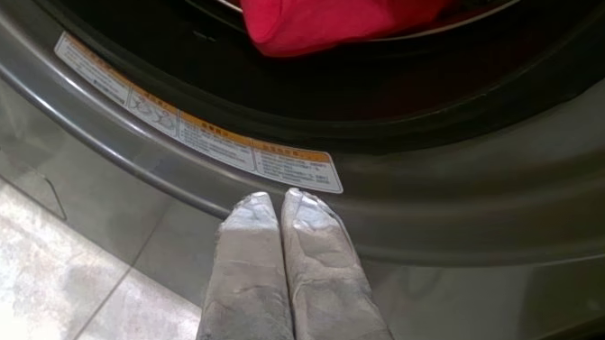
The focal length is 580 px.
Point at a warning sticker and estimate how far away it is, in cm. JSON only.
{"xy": [294, 166], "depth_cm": 41.4}
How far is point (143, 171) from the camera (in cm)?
46.9
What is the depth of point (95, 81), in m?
0.464
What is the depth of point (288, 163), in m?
0.416
